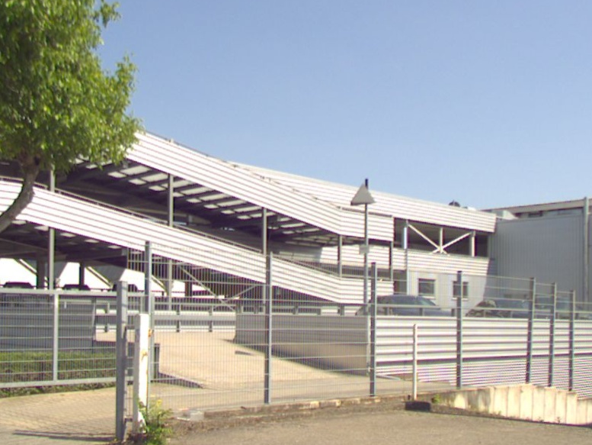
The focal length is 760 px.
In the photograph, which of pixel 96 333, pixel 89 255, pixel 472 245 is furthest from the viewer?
pixel 472 245

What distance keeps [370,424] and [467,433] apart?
1.29m

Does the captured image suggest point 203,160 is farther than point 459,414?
Yes

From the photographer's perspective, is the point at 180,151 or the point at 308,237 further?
the point at 308,237

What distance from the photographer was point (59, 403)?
1213cm

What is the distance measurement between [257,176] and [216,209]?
5911mm

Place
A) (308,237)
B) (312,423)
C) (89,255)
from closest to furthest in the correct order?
(312,423) → (89,255) → (308,237)

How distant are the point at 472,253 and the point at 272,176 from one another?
20.0 m

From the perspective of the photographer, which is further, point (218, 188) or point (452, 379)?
point (218, 188)

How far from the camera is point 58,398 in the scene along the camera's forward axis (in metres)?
12.7

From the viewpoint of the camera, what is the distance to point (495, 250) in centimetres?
5513

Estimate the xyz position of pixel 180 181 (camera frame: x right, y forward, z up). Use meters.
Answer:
(-4.28, 28.16, 1.49)

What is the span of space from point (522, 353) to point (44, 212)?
49.3 feet

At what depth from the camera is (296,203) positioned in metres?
32.7

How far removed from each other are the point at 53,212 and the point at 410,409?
15.4 meters

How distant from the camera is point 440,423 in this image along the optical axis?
1072 centimetres

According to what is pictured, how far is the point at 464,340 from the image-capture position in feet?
46.2

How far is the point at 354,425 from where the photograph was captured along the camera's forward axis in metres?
10.2

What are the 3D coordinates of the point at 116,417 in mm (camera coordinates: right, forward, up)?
(-2616, 10708, -2753)

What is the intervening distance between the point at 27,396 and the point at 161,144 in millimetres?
15842

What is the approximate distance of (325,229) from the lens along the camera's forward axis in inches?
1347

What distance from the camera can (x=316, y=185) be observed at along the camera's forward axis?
40.9 meters

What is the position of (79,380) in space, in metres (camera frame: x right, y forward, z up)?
(-4.01, 13.58, -2.84)
